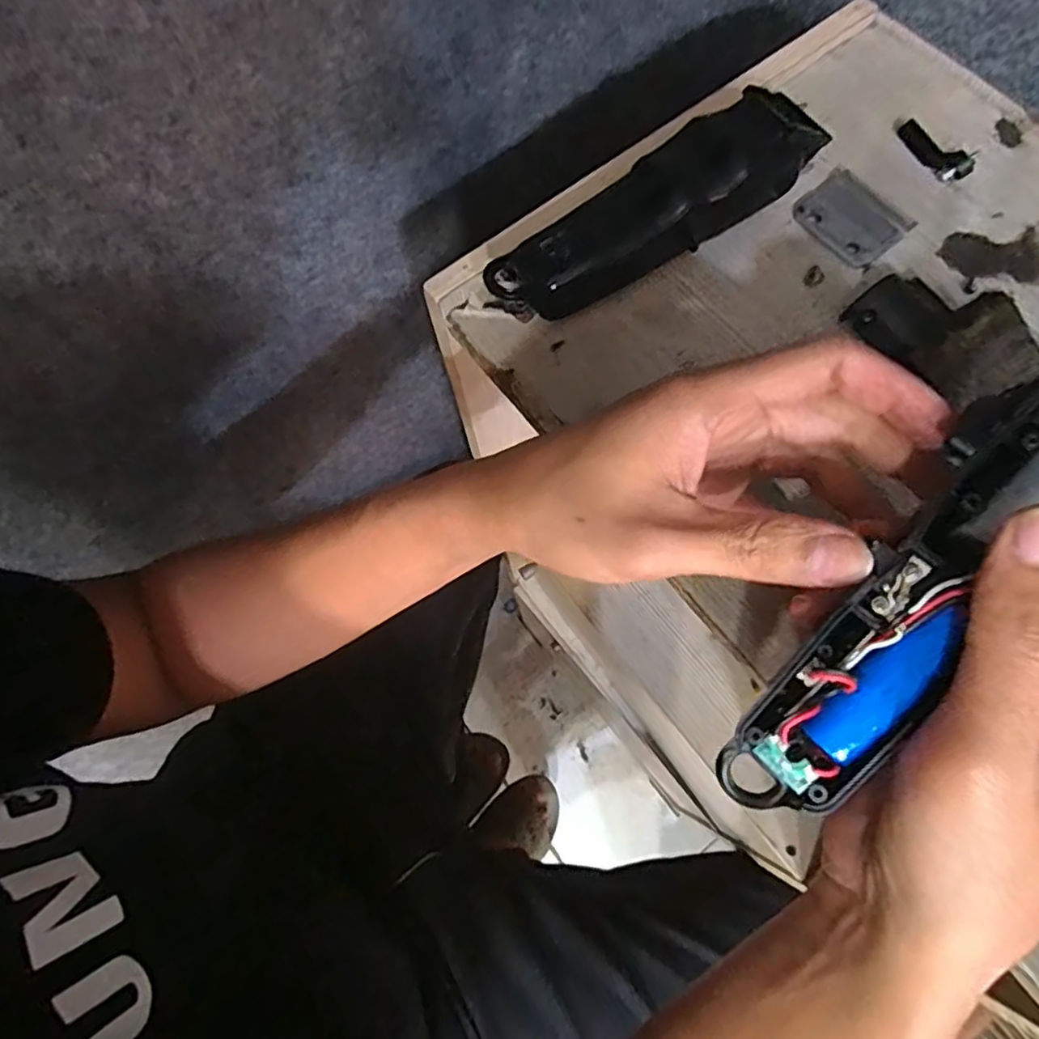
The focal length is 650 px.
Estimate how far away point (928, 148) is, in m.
0.318
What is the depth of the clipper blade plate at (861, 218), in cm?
32.0
